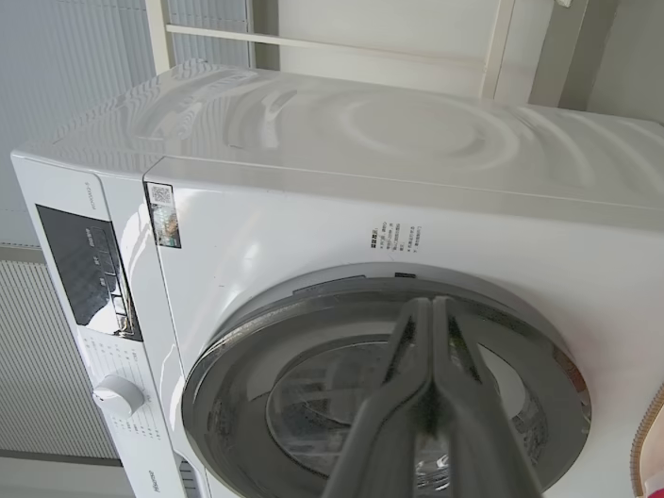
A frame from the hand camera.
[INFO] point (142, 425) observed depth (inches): 25.8
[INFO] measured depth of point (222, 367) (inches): 19.6
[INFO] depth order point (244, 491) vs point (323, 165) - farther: point (244, 491)
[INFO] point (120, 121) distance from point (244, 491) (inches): 18.6
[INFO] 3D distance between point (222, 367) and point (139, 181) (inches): 7.8
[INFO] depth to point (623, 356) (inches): 18.6
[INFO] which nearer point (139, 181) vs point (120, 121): point (139, 181)
